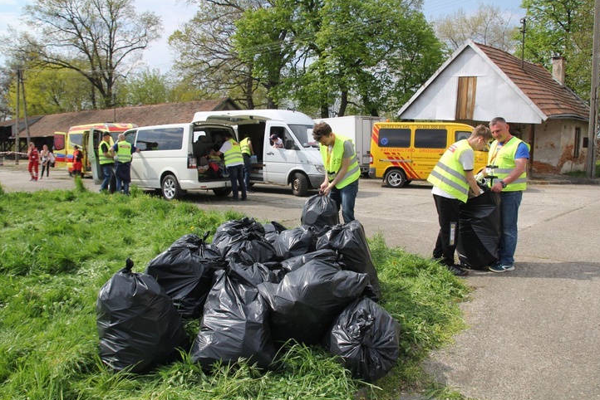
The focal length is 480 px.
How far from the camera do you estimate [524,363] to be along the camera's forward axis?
3.28m

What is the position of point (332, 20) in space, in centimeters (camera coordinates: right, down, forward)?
(195, -1065, 2823)

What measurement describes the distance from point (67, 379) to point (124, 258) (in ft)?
8.67

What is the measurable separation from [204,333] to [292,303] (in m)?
0.58

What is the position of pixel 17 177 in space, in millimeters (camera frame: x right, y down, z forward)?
(-13089, -1058, 22208)

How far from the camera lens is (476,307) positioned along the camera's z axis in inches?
171

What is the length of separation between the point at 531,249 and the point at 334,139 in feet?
10.3

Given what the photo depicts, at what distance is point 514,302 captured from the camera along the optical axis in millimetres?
4422

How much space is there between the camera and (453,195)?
511 centimetres

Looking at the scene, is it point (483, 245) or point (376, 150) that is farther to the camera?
point (376, 150)

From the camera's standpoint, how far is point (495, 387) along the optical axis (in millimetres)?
2995

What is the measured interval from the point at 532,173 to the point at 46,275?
20173mm

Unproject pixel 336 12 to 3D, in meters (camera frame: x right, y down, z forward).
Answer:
(2.18, -11.09, 28.09)

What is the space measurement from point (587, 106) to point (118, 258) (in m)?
25.2

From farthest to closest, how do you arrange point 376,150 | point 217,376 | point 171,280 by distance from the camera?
point 376,150 > point 171,280 > point 217,376

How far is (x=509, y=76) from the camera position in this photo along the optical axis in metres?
19.4

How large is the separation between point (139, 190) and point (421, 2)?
97.9 ft

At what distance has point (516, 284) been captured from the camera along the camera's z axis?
4943mm

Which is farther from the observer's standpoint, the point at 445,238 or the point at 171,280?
the point at 445,238

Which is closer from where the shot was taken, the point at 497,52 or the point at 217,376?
the point at 217,376

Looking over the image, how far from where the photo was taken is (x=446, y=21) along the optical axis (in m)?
43.3

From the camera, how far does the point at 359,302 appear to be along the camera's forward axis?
10.3 feet

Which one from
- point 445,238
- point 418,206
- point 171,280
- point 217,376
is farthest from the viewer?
point 418,206
